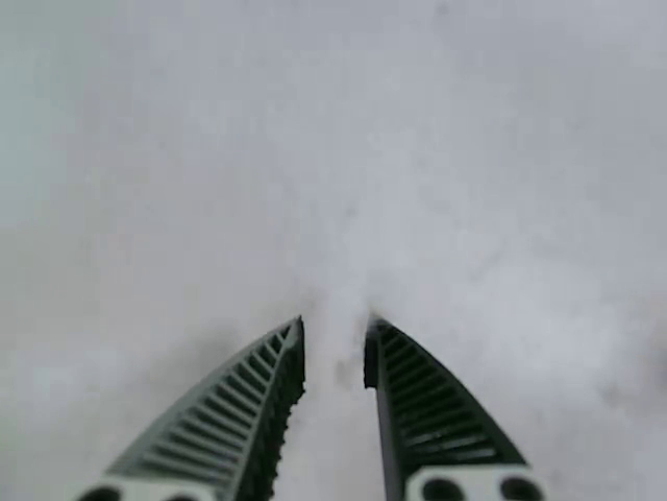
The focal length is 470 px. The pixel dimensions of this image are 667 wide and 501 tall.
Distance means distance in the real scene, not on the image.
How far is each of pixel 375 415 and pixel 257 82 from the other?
0.11 meters

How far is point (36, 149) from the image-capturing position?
0.473 ft

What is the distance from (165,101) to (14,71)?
4.7 cm

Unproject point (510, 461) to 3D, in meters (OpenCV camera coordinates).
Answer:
(0.030, 0.035, 0.080)

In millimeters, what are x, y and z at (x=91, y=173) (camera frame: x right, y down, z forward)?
(-74, -24, 144)

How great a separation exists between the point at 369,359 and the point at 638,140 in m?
0.11

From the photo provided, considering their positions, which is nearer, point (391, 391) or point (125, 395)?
point (391, 391)

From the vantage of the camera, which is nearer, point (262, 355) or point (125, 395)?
point (262, 355)

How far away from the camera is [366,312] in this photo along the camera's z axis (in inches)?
5.73

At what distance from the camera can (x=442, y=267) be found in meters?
0.15

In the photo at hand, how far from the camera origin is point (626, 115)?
14.8 cm

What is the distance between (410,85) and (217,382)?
10.4 centimetres

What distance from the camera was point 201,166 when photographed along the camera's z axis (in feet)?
0.48

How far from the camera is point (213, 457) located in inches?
3.26

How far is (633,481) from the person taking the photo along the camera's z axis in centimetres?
14.7

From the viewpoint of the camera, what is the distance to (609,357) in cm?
14.7

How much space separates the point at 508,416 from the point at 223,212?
10.8 cm

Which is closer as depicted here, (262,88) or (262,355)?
(262,355)

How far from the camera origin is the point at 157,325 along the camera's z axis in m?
0.14

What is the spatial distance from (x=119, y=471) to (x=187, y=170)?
9.1 centimetres

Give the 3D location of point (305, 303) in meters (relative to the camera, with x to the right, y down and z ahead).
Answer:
(-0.008, 0.016, 0.145)
